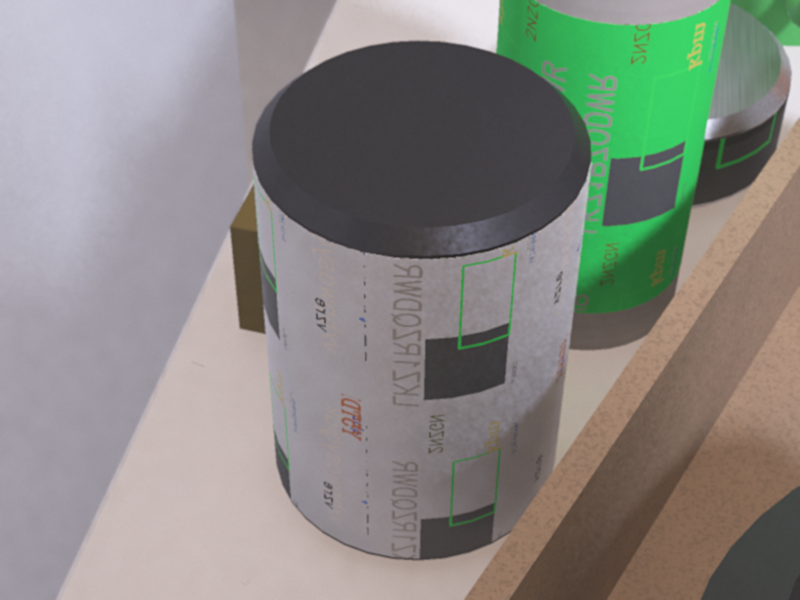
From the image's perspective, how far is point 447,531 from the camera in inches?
14.29

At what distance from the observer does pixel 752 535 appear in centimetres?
29.1

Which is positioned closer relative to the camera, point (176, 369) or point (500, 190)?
point (500, 190)

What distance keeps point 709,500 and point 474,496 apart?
6.9 cm

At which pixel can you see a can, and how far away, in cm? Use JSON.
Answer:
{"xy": [418, 290], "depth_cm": 30.6}

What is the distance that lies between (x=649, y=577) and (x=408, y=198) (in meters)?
0.124

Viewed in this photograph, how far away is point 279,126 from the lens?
323 millimetres

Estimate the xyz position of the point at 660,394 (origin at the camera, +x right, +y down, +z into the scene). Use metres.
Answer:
(0.057, 0.021, 0.327)

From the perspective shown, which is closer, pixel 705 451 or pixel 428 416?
pixel 428 416

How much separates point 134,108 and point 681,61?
2.079 ft

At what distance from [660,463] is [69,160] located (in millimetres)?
572

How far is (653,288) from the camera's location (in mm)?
419

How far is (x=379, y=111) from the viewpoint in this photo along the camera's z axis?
0.327 m

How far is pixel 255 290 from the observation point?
42.0 cm

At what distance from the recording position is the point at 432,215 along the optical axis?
0.302m

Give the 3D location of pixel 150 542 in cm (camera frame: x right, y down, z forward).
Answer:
(-6.3, 6.1, 37.8)

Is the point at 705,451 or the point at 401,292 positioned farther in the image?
the point at 705,451

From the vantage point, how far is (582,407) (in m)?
0.412
